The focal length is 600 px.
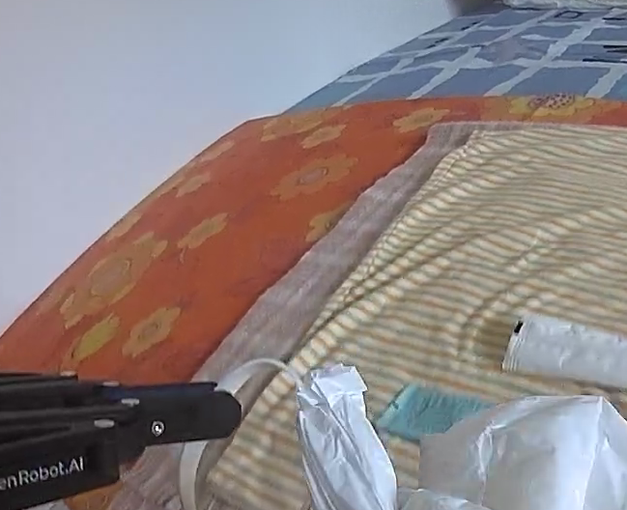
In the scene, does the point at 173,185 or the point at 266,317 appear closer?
the point at 266,317

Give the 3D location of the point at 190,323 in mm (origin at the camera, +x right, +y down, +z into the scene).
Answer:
(-112, 57, 537)

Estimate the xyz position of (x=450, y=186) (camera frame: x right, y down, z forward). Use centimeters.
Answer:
(11.6, -6.2, 51.5)

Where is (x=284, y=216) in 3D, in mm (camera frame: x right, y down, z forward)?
(-32, -42, 642)

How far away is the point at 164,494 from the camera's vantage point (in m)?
0.36

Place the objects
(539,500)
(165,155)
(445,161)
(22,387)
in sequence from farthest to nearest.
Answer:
(165,155) > (445,161) > (22,387) > (539,500)

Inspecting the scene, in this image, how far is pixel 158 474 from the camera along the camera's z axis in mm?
382

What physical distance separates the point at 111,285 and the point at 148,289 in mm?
98

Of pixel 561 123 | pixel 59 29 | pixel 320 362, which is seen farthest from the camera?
pixel 59 29

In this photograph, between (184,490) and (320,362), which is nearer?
(184,490)

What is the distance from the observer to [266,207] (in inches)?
27.04

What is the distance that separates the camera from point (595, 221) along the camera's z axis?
16.18 inches

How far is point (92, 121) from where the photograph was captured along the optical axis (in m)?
0.90

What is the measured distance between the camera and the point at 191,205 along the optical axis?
0.82 metres

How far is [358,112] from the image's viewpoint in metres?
0.87

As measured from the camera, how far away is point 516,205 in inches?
18.24

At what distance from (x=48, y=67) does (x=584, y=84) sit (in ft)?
2.56

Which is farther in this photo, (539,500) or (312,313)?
(312,313)

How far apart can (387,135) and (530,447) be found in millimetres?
634

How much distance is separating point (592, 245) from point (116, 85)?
2.625ft

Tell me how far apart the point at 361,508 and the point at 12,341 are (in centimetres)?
78.3

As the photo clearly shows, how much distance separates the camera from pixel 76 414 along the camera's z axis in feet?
0.57

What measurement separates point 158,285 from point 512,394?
1.443ft
